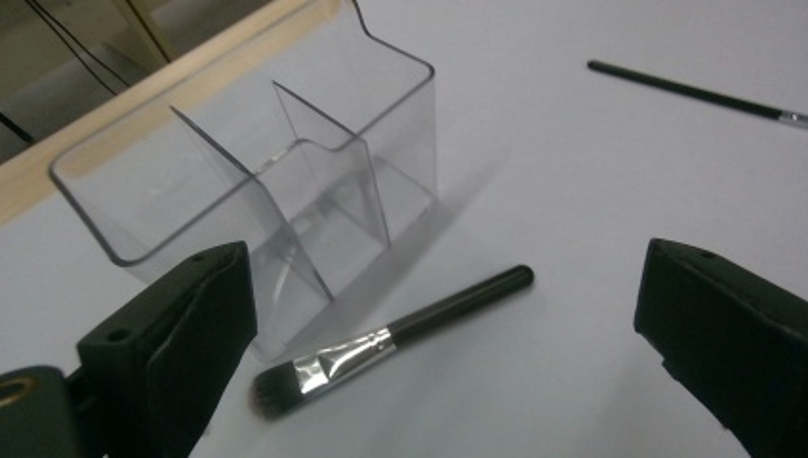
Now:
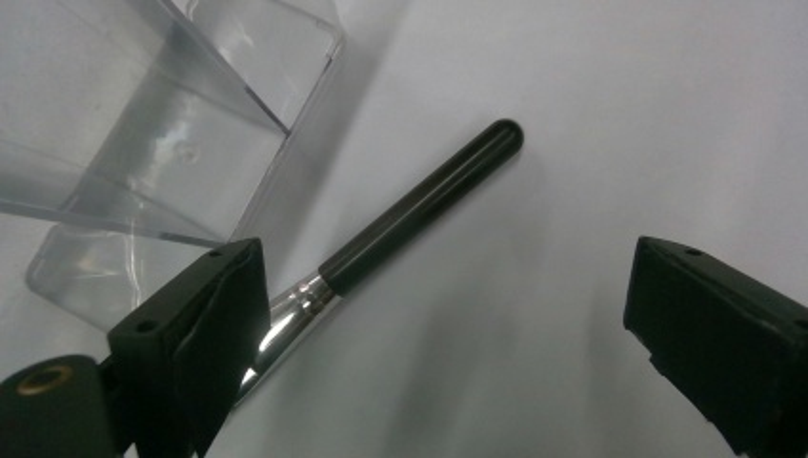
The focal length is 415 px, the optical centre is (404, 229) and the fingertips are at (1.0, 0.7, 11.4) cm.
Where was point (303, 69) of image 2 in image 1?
[409, 213]
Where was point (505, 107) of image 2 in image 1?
[527, 260]
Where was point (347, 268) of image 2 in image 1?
[405, 328]
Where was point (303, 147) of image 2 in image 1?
[395, 255]
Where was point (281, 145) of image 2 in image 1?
[382, 251]
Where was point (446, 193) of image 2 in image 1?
[479, 298]
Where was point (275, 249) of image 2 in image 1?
[360, 309]
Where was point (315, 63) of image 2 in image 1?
[415, 212]
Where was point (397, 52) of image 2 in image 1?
[467, 215]
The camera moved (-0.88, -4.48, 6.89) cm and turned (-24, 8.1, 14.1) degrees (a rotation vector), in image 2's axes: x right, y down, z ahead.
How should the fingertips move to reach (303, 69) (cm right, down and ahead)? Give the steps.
Match in image 1: (409, 213)
Lens distortion: small
With the camera's turn undone = (409, 213) rotated by (24, -8.1, -14.1) degrees = (319, 32)
Disparity in y = 32 - 69 = -37 px
Pixels from centre = 32 - 229 = -197 px
Depth = (focal length · move down - pixels from centre · move ahead) / disparity = (415 · (-4.48) - (-197) · 6.89) / (-37) = (-1859.2 - (-1357.33)) / (-37) = -501.87 / (-37) = 13.6 cm
Right of the camera = (x - centre x) · depth / focal length = (303 - 404) · 13.6 / 415 = -3.3 cm
Down from the camera = (y - centre y) · depth / focal length = (69 - 229) · 13.6 / 415 = -5.2 cm
Offset = (right, down, depth) - fingertips = (-3.3, -5.2, 13.6) - (1.0, 0.7, 11.4) = (-4.3, -5.9, 2.2) cm
Between the fingers? no
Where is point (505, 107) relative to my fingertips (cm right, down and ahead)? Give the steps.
Match in image 1: (527, 260)
Lens distortion: small
With the camera's turn undone = (527, 260) rotated by (24, -8.1, -14.1) degrees = (453, 58)
Disparity in x = 453 - 505 = -52 px
Pixels from centre = 453 - 404 = 49 px
Depth = (focal length · move right - pixels from centre · move ahead) / disparity = (415 · (-0.88) - 49 · 6.89) / (-52) = (-365.2 - 337.61) / (-52) = -702.81 / (-52) = 13.5 cm
Right of the camera = (x - centre x) · depth / focal length = (505 - 404) · 13.5 / 415 = 3.3 cm
Down from the camera = (y - centre y) · depth / focal length = (107 - 229) · 13.5 / 415 = -4.0 cm
Offset = (right, down, depth) - fingertips = (3.3, -4.0, 13.5) - (1.0, 0.7, 11.4) = (2.3, -4.7, 2.1) cm
Between the fingers? no
